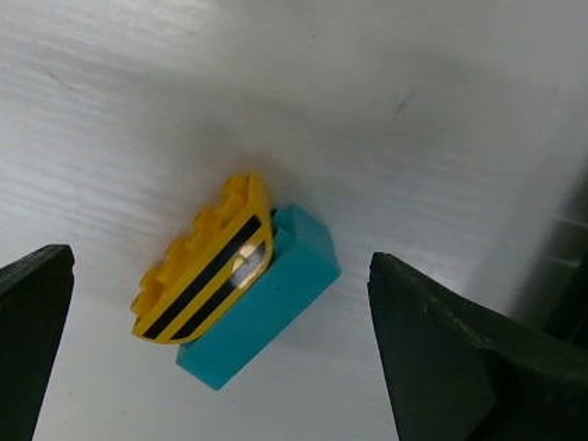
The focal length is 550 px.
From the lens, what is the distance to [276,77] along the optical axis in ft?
0.601

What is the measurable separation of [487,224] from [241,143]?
0.315 ft

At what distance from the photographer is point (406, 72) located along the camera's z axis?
186mm

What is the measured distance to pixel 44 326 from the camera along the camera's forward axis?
0.412ft

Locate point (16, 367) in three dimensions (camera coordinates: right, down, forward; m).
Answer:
(-0.058, 0.031, 0.109)

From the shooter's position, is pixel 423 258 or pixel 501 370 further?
pixel 423 258

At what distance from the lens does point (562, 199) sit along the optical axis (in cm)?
20.9

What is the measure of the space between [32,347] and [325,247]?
100 mm

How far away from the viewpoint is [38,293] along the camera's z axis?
122 mm

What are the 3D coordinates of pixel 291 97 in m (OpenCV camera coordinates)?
(-0.001, -0.042, 0.186)

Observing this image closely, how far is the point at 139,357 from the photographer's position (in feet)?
0.743

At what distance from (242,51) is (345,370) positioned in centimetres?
13.6

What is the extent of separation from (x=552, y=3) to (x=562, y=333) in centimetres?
10.8

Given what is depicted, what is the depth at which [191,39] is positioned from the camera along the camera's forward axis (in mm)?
176

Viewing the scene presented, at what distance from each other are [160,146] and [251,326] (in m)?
0.070

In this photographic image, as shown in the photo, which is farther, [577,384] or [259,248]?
[259,248]

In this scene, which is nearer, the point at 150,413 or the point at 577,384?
the point at 577,384

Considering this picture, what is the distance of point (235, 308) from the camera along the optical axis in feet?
0.596

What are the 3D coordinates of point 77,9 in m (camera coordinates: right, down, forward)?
(-0.070, -0.069, 0.169)

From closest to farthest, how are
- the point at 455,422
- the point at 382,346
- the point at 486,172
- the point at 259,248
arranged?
the point at 455,422
the point at 382,346
the point at 259,248
the point at 486,172

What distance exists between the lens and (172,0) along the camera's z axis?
0.171 m

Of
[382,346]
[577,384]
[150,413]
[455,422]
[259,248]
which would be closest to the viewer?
[577,384]

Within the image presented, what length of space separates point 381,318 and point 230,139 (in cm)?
8.6
